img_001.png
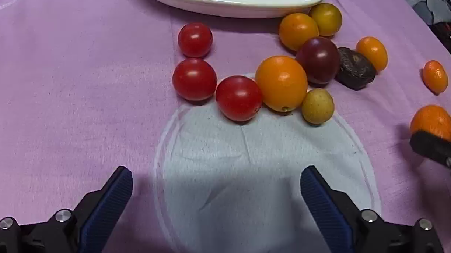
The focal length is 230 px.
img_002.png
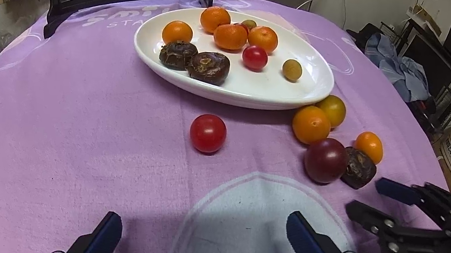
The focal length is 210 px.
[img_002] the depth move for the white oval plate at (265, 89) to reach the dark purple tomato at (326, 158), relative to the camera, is closer
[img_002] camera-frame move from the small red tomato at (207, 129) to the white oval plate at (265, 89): 6.5 cm right, 5.5 cm up and 6.1 cm forward
